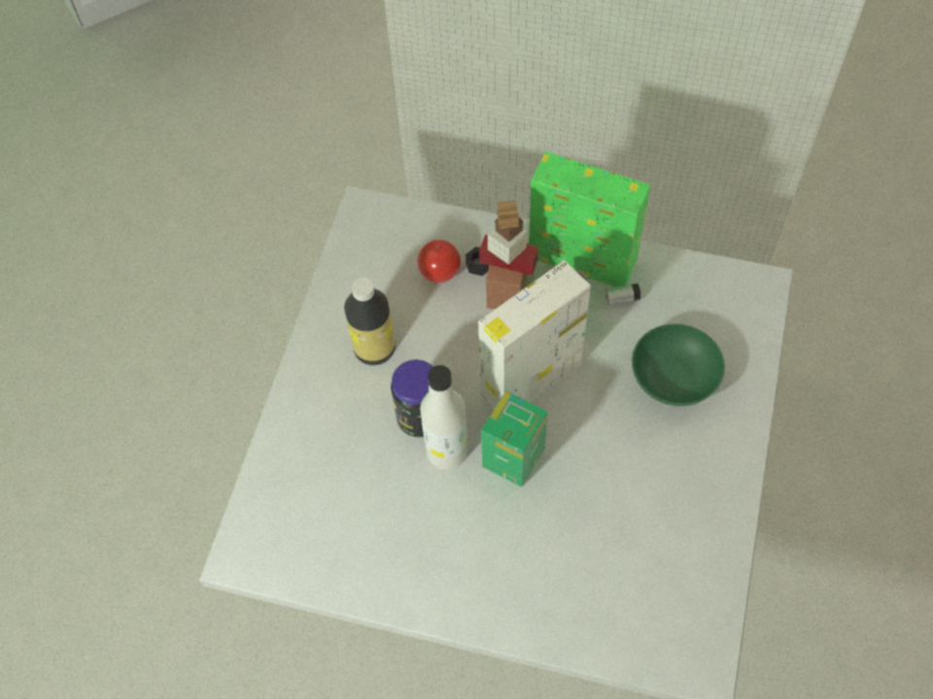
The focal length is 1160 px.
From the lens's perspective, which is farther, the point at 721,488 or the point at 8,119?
the point at 8,119

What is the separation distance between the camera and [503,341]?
149.6 cm

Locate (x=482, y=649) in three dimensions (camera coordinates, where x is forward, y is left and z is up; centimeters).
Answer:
(152.7, -2.1, -39.7)

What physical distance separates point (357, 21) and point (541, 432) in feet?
6.226

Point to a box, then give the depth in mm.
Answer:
(587,218), 1671 mm

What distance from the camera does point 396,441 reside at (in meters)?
1.673

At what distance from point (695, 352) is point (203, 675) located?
3.986 feet

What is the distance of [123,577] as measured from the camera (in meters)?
2.392

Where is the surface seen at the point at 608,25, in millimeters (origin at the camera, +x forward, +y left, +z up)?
(1856, -229, 520)

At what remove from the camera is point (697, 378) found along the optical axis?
1705 millimetres

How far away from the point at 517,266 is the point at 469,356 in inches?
6.09

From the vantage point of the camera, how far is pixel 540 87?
202.1 centimetres

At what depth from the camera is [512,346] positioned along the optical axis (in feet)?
4.939

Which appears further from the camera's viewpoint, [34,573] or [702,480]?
[34,573]

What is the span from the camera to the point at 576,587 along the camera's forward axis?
1.559 meters

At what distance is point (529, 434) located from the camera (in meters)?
1.538

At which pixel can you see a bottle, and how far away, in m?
(444, 420), 1.520 m

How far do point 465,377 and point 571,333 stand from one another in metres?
0.195

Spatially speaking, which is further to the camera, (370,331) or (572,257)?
(572,257)
